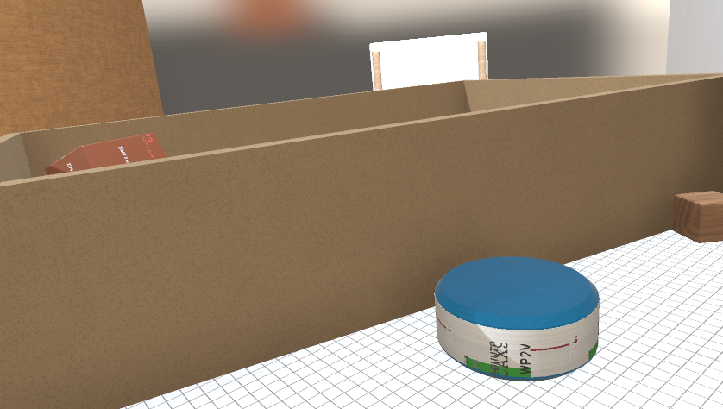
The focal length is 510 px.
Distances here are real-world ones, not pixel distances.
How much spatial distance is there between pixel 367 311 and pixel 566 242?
0.17 metres

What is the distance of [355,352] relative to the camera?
290 millimetres

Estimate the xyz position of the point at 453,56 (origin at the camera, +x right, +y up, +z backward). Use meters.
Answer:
(0.332, 0.534, -1.854)

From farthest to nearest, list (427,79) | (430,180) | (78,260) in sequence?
(427,79) → (430,180) → (78,260)

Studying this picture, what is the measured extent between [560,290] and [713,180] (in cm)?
27.5

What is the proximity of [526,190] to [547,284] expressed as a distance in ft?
0.31

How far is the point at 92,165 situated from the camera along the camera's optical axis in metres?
0.41

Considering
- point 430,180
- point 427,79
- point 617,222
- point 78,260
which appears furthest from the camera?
point 427,79

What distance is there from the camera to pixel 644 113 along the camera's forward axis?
0.39 meters

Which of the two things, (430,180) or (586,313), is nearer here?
(586,313)

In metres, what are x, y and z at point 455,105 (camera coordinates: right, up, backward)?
(0.142, 0.149, -0.774)

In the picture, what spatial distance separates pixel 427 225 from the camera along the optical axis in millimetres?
320

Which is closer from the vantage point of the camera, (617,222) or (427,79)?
(617,222)

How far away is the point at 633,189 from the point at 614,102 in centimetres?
7.4

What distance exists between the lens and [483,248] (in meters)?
0.34

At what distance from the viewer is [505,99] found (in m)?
0.70

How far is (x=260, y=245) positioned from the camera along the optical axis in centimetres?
27.5

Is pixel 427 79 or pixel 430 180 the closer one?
pixel 430 180

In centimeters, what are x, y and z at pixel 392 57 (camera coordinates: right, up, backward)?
(11.4, 53.5, -186.5)

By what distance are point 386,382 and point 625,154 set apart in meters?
0.26

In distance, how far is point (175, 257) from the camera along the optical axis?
25.6 centimetres

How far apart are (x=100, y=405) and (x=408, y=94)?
579 mm

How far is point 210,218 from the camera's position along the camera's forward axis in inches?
10.24
